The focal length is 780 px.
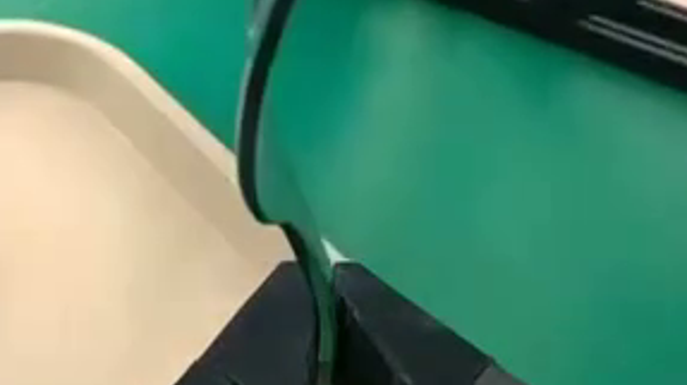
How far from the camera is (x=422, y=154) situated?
1.328 feet

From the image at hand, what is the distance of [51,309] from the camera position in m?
0.286

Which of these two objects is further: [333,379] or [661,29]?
[661,29]

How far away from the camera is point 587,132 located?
453 millimetres

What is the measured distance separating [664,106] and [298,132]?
0.788 ft

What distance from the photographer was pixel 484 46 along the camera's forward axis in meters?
0.484

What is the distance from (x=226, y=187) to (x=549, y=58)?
0.259 meters

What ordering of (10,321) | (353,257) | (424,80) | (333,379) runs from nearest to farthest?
(333,379) → (10,321) → (353,257) → (424,80)

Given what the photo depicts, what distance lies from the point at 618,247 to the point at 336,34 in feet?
0.623

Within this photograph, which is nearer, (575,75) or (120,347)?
(120,347)

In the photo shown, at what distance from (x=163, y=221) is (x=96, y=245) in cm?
3.0

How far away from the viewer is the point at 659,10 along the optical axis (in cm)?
50.7

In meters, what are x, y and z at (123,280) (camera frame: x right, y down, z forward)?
(-0.088, 0.035, 0.302)

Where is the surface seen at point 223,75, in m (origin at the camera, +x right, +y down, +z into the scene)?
(-0.064, -0.062, 0.406)

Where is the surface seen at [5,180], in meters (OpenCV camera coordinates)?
(-0.144, -0.005, 0.315)

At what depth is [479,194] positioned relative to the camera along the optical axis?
0.396 metres

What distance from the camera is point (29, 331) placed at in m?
0.278

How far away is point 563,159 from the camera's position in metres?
0.433

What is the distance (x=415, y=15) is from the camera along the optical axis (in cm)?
48.7

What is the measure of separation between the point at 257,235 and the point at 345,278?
22.1 centimetres

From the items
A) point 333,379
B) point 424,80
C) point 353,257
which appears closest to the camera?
point 333,379

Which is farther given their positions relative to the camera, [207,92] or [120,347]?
[207,92]

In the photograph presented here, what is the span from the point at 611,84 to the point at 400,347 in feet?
1.479
